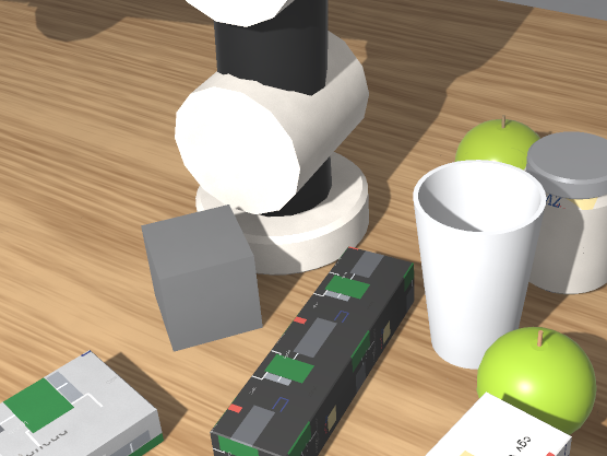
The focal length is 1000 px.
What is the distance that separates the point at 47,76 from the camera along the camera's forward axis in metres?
1.003

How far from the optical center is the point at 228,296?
65.8cm

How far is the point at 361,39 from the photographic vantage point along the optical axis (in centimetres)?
102.1

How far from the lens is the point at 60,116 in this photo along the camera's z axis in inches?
36.83

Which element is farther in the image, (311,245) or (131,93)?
(131,93)

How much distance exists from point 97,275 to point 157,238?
3.78 inches

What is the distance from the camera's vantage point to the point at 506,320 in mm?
613

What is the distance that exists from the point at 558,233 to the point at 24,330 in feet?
1.206

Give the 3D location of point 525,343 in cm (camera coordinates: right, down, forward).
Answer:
(12.5, 6.5, 56.5)

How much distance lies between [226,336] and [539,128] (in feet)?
1.157

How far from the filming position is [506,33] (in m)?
1.011

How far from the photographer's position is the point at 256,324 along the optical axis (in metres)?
0.679

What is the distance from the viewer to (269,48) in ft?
2.108

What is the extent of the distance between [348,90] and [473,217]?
0.137 m

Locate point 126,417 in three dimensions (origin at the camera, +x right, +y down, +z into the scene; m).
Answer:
(-0.103, 0.110, 0.585)
